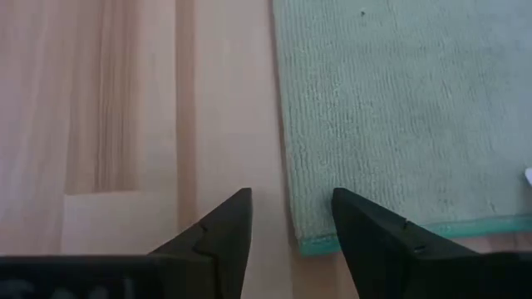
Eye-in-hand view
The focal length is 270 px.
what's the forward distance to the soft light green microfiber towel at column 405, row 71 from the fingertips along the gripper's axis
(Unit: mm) 41 mm
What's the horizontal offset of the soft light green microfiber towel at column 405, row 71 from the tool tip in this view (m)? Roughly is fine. 0.06 m right
